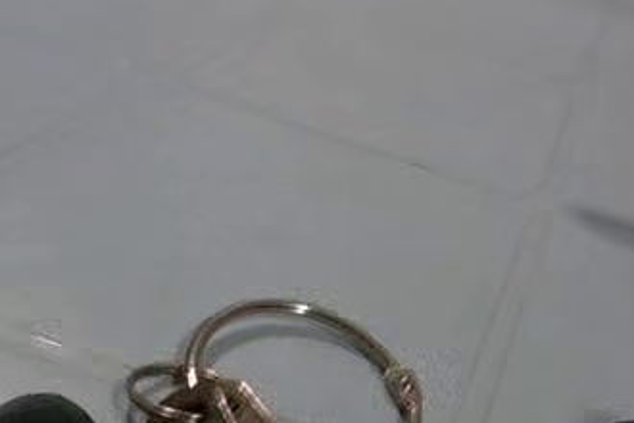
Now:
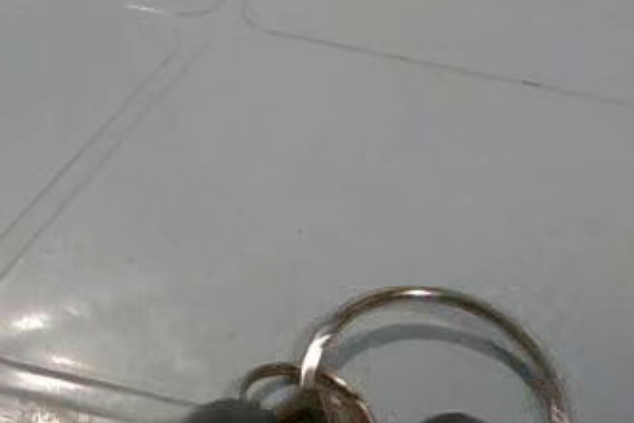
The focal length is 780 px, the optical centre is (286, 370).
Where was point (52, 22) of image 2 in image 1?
[14, 52]
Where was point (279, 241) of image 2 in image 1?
[171, 238]
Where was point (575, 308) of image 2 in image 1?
[421, 327]
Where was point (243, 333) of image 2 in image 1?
[119, 298]
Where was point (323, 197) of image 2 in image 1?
[219, 213]
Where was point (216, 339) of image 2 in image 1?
[94, 299]
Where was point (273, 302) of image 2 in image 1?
[153, 280]
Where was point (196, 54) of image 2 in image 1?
[135, 96]
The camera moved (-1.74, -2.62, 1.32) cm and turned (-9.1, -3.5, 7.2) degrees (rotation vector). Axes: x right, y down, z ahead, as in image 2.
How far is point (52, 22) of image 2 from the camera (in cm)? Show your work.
Same point in image 1: (14, 52)
Lens distortion: small
With the camera's turn undone = (14, 52) rotated by (9.1, 3.5, -7.2) degrees = (0, -57)
Parallax in y = -57 - 22 = -79 px
Pixels from centre = -57 - 370 = -427 px
Depth = (focal length * move down - pixels from centre * move ahead) / parallax = (780 * (-2.62) - (-427) * 1.32) / (-79) = (-2043.6 - (-563.64)) / (-79) = -1479.96 / (-79) = 18.7 cm
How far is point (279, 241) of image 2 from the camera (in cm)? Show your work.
Same point in image 1: (171, 238)
Lens distortion: small
With the camera's turn undone = (171, 238) rotated by (9.1, 3.5, -7.2) degrees = (192, 121)
Parallax in y = 121 - 241 = -120 px
Pixels from centre = 121 - 370 = -249 px
Depth = (focal length * move down - pixels from centre * move ahead) / parallax = (780 * (-2.62) - (-249) * 1.32) / (-120) = (-2043.6 - (-328.68)) / (-120) = -1714.92 / (-120) = 14.3 cm
